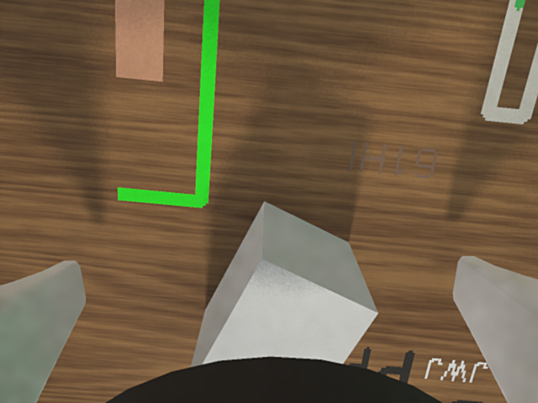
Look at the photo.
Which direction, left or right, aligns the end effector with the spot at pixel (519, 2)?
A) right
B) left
A

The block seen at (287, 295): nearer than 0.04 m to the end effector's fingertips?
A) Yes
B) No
A

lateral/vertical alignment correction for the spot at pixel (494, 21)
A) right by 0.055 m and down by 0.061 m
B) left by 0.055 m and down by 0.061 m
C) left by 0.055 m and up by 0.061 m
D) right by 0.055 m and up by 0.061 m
D

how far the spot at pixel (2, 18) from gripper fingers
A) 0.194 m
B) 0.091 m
B

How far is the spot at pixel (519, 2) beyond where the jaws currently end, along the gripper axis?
0.017 m

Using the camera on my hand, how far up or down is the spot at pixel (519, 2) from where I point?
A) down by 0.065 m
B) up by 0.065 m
B

